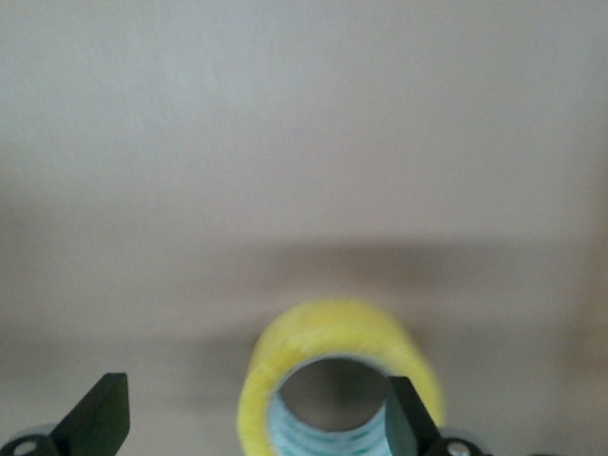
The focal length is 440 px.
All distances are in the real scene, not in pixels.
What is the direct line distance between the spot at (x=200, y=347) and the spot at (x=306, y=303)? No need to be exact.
It's about 8 centimeters.
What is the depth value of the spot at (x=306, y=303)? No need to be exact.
Depth: 27 centimeters.
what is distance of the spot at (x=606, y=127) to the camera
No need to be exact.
It's about 26 centimeters away.
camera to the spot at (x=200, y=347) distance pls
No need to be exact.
Its depth is about 28 centimeters.
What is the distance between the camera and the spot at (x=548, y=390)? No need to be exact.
About 28 centimeters from the camera.
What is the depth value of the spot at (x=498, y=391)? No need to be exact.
The camera is 28 centimeters from the spot at (x=498, y=391).
